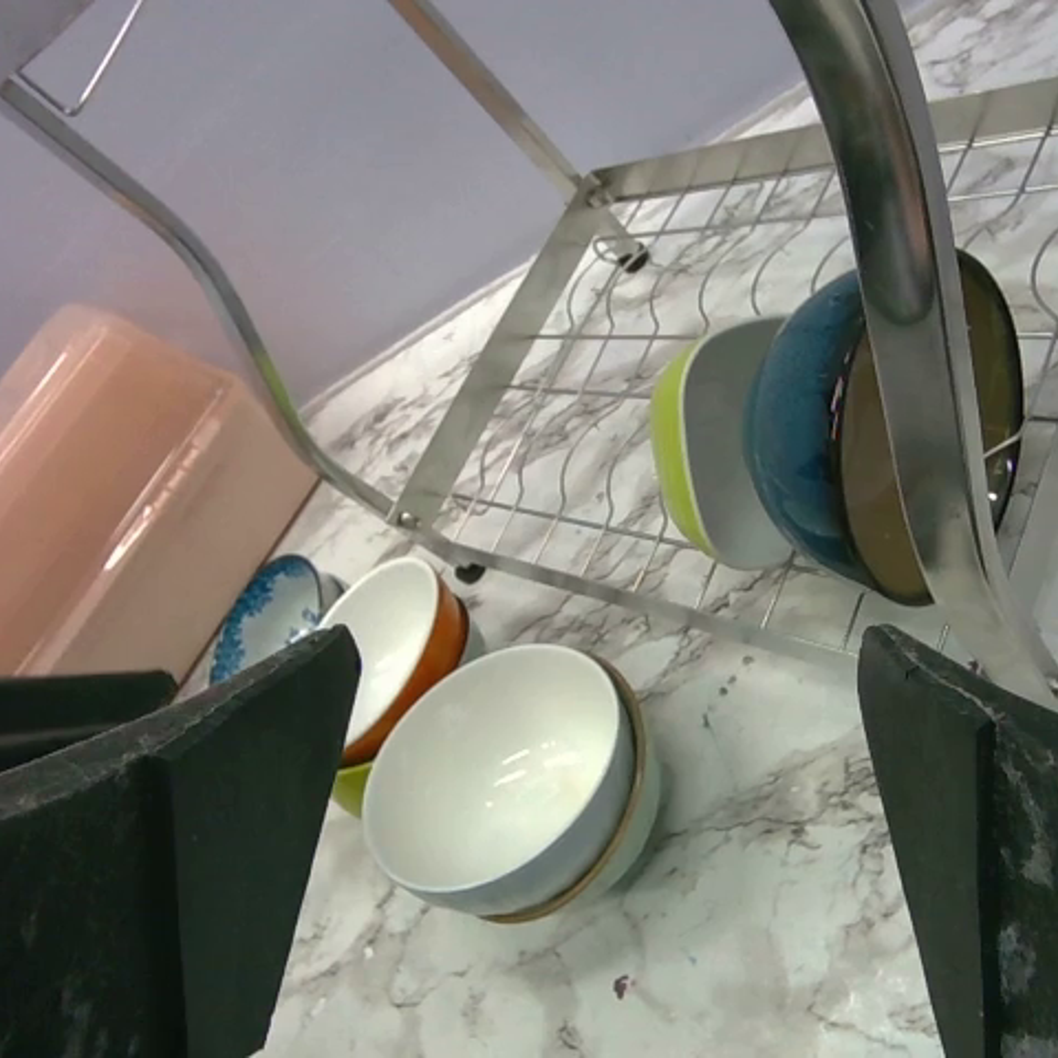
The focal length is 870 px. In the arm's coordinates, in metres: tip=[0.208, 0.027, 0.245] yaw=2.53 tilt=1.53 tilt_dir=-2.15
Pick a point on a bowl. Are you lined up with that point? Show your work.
Bowl: at (699, 395)
Where the gripper would land if it went straight down: (1002, 918)
Gap right in the image ≈ -0.032 m
Gap up in the image ≈ 0.168 m
Image right, in the arm's axes = (cos(yaw), sin(yaw)) = (cos(2.53), sin(2.53)) = (-0.819, 0.574)
Image up, in the arm's axes = (-sin(yaw), cos(yaw)) = (-0.574, -0.819)
Move = gap right × image right + gap up × image up = -0.032 × (-0.819, 0.574) + 0.168 × (-0.574, -0.819) = (-0.070, -0.156) m
Target = tip + move = (0.208, 0.027) + (-0.070, -0.156) = (0.138, -0.129) m
Length of the move = √((-0.070)² + (-0.156)²) = 0.171 m
Lined up (within 0.02 m)? 0.171 ≥ 0.02, so no
